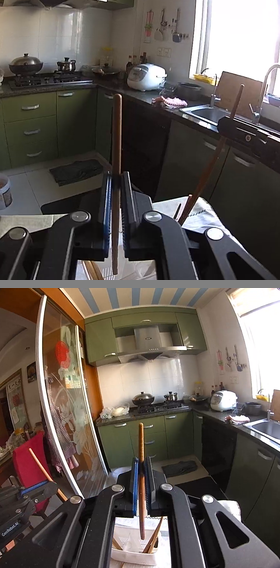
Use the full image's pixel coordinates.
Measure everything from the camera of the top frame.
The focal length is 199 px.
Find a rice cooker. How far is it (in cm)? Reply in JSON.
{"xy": [147, 76], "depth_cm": 150.7}
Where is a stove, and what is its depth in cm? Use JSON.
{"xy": [45, 79], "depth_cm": 171.4}
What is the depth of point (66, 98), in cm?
165.7
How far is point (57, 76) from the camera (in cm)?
183.1
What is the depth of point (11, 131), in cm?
149.1
